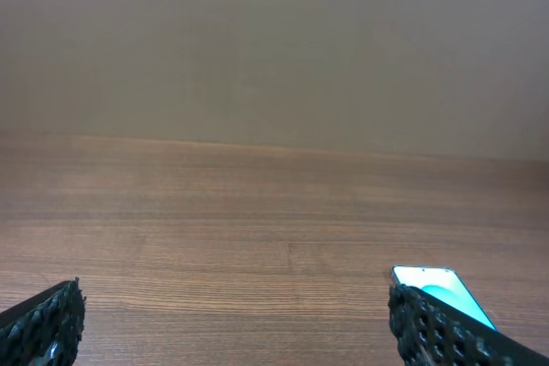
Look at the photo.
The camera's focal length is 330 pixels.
Q1. what's the forward distance to the phone from the fingertips along the gripper's axis
(Unit: cm)
A1. About 19.0 cm

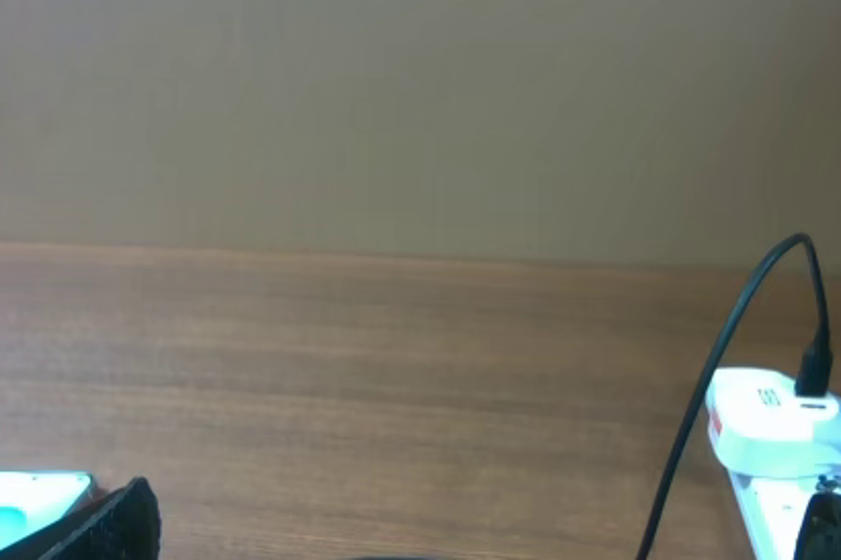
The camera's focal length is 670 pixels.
Q2. what's the forward distance to the rectangular phone from the fingertips along the gripper's axis
(Unit: cm)
A2. About 18.6 cm

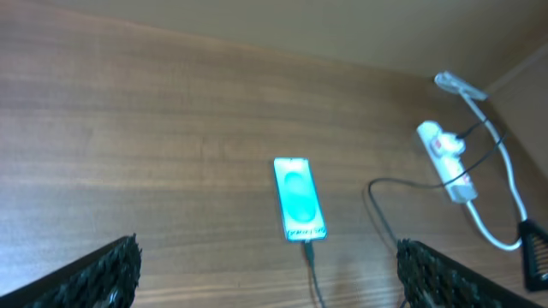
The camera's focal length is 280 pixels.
Q3. what's the forward distance to the rectangular phone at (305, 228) from the fingertips along the gripper's axis
(Unit: cm)
A3. About 27.2 cm

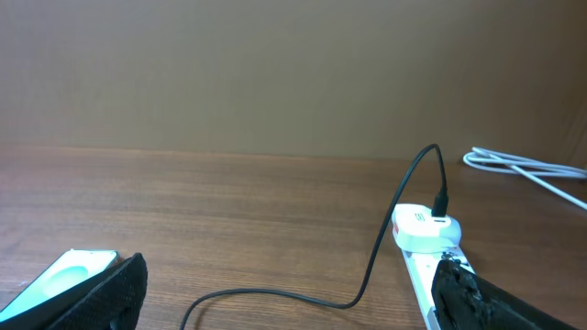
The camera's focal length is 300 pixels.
Q4. what's the forward distance to the phone from the fingertips along the gripper's axis
(Unit: cm)
A4. About 18.6 cm

